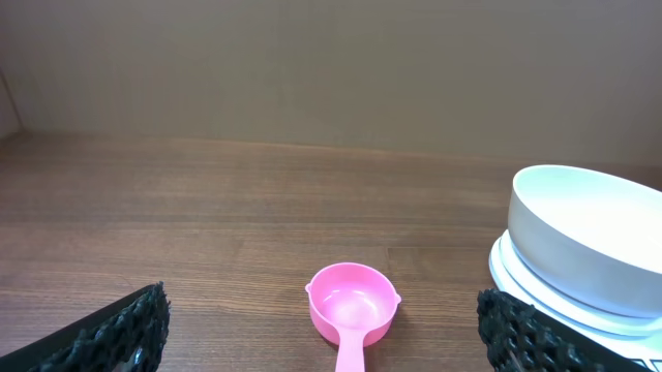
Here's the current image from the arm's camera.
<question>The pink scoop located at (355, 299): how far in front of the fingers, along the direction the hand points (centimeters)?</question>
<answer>16</answer>
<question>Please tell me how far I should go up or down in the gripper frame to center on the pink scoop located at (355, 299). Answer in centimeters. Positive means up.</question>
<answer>-15</answer>
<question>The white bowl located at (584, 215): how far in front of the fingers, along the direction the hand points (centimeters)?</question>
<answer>24</answer>
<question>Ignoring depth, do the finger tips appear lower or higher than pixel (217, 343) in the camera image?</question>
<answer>higher</answer>
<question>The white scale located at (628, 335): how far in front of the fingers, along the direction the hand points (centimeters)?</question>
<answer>12</answer>
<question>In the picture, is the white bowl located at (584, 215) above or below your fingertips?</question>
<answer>above</answer>
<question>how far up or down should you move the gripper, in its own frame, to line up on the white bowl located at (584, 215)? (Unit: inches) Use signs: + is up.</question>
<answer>-4</answer>
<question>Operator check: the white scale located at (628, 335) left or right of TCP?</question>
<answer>right</answer>
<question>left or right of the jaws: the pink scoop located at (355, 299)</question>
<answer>right</answer>
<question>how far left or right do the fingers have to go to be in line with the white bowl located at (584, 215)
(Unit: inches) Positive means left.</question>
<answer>-11</answer>
